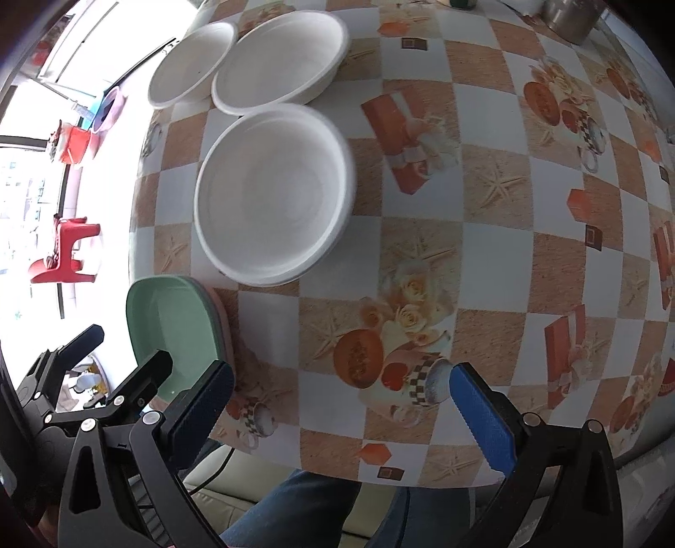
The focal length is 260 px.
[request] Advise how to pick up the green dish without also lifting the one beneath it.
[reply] Grip only the rim of the green dish and lift it slowly, checking that the dish beneath stays on the table.
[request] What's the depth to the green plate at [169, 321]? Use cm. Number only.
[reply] 27.0
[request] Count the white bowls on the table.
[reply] Three white bowls
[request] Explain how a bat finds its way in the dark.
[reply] Many bats make high-pitched calls and listen for the echoes to sense what is around them.
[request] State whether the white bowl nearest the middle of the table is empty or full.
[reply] Empty
